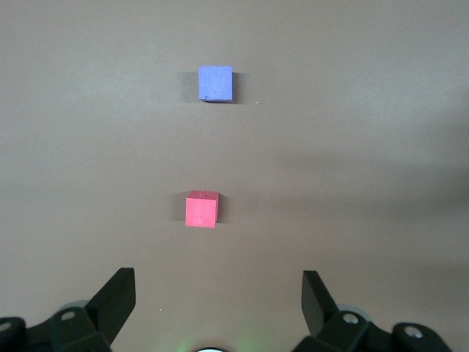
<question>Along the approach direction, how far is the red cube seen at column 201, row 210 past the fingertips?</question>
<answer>around 0.406 metres</answer>
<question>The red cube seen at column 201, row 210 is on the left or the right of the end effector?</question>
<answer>left</answer>
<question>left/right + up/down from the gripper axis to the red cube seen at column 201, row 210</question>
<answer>0.061 metres to the left and 0.036 metres down</answer>
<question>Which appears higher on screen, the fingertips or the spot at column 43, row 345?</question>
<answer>the fingertips</answer>
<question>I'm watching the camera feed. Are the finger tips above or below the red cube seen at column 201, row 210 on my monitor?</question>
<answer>below</answer>
